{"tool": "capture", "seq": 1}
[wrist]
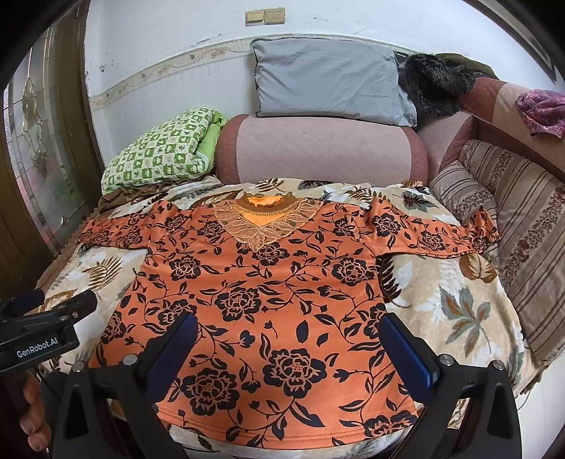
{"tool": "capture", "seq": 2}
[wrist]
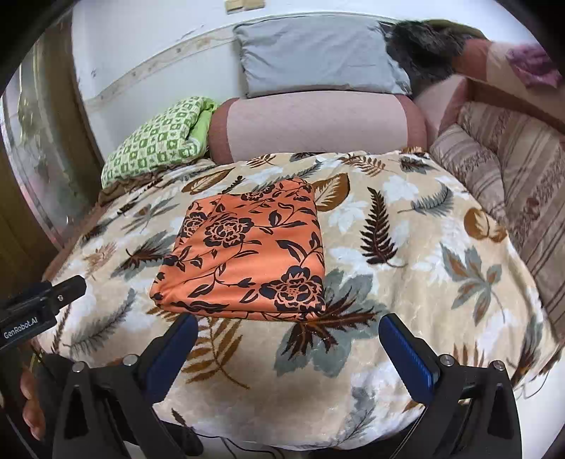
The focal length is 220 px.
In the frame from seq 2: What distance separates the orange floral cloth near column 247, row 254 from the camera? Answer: Approximately 289 millimeters
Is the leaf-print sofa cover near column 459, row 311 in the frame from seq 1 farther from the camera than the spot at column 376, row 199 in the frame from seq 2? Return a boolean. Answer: False
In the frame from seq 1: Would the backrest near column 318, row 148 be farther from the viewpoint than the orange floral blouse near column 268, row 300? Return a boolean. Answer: True
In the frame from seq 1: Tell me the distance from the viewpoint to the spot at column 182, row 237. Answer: Approximately 481 millimeters
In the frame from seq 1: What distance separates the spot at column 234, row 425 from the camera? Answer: Approximately 194 millimeters
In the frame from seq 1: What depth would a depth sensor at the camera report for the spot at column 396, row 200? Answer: Approximately 584 millimeters
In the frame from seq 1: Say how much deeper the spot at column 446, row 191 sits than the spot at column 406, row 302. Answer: Approximately 249 millimeters
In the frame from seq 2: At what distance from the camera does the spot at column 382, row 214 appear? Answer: Approximately 393 millimeters
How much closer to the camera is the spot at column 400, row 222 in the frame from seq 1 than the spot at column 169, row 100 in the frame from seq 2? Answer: 328 millimeters
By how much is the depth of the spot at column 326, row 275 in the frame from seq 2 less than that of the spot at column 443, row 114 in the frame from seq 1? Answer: 290 millimeters
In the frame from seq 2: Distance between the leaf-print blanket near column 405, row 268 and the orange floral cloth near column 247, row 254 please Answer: Approximately 227 millimeters
